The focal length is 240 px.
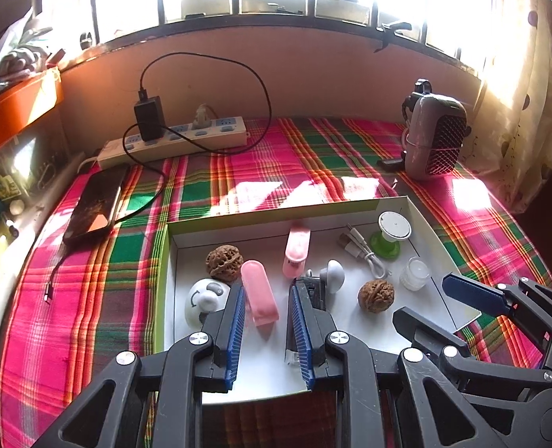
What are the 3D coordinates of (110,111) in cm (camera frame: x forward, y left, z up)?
(37.4, 33.4, 23.2)

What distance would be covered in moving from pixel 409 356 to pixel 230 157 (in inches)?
13.17

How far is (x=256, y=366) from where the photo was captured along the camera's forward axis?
0.150m

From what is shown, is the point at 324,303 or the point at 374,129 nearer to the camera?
the point at 324,303

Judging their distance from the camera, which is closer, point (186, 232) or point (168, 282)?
point (168, 282)

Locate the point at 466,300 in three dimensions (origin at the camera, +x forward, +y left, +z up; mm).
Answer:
(127, -135, -53)

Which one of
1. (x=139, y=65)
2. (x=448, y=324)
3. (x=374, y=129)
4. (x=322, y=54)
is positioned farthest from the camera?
(x=374, y=129)

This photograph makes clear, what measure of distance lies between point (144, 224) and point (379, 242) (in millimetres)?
248

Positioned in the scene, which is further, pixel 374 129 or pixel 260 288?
pixel 374 129

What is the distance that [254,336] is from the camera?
16.6 cm

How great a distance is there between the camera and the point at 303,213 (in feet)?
0.723

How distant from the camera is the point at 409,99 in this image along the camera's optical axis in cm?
30.8

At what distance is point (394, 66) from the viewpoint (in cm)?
40.8

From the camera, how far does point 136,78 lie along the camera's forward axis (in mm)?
350

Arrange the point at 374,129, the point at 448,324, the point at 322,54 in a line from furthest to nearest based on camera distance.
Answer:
the point at 374,129, the point at 322,54, the point at 448,324

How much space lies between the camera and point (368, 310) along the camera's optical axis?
0.171 meters

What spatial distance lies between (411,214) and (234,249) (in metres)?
0.182

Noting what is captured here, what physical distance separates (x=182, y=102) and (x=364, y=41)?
0.388 metres

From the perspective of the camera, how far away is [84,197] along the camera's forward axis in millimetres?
265

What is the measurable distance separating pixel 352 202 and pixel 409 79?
1.469 ft

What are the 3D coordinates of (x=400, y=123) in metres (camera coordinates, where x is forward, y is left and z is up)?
(0.510, -0.307, 0.247)

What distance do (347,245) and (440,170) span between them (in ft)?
0.749

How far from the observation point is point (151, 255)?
0.214 meters
